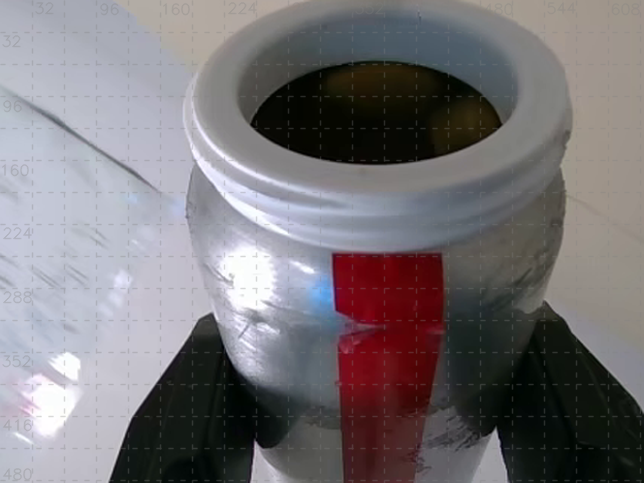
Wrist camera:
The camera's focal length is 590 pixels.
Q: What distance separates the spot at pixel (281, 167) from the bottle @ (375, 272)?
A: It's about 1.6 cm.
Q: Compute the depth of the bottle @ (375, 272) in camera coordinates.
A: About 6.6 cm from the camera.
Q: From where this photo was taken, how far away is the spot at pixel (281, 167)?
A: Approximately 6.5 cm.
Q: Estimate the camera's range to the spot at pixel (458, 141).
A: Roughly 8.9 cm from the viewpoint.
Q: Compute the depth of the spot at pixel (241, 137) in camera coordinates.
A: Depth: 6.9 cm.
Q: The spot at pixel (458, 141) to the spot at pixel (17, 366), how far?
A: ~52.8 cm
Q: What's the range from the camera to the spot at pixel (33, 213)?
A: The depth is 50.1 cm.
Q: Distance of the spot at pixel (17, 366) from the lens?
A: Maybe 51.2 cm.
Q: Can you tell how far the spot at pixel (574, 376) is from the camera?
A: Close to 8.6 cm.
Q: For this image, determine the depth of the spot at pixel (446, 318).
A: Looks like 6.9 cm.
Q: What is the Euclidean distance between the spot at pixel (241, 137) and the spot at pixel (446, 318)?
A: About 3.2 cm.
